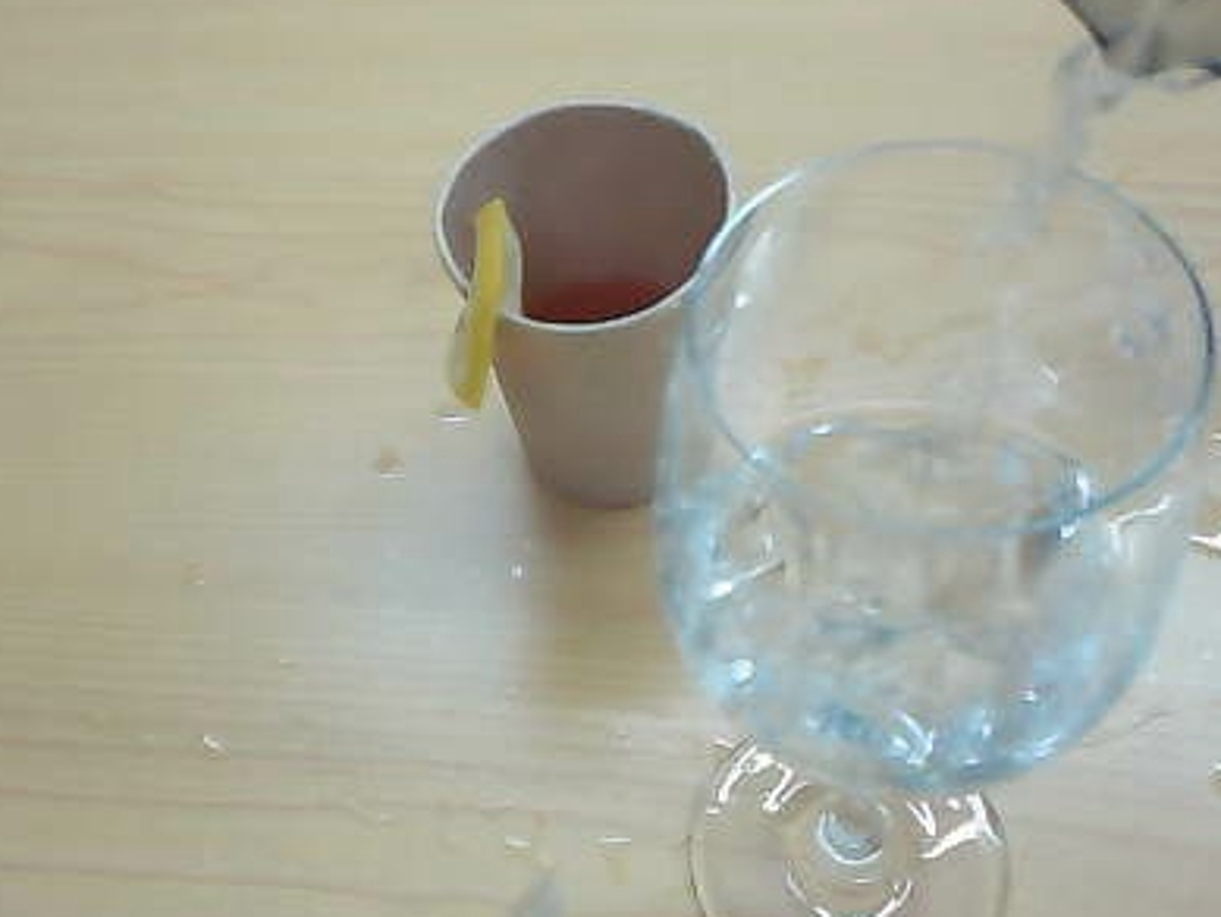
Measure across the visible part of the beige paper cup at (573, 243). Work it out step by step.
Actual span ~ 9.0 cm
Edge pixels: (521, 437), (611, 104)
Span in the image = sqrt((611 - 521)**2 + (437 - 104)**2) = 345 px
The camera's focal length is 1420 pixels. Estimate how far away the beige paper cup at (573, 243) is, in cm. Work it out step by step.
Distance = focal length * actual span / span in the image = 1420 * 9.0 / 345 = 37.0 cm
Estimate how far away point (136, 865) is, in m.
0.36
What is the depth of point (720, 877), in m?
0.34
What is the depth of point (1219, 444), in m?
0.40
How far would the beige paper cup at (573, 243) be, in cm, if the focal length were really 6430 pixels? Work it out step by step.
Distance = focal length * actual span / span in the image = 6430 * 9.0 / 345 = 167.7 cm
